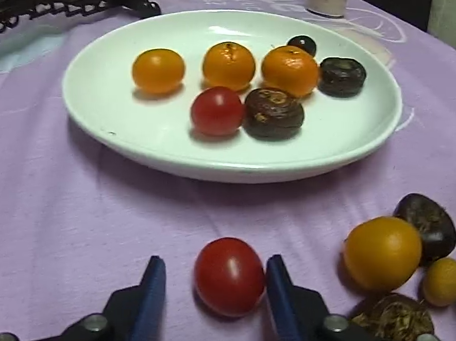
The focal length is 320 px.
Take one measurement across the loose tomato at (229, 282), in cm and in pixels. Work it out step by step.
True size ≈ 3.3 cm
Endpoints: (229, 237), (229, 318)
Size in pixels = 318 - 237 = 81 px
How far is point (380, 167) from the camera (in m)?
0.19
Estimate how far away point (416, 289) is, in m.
0.13
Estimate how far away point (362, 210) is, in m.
0.17
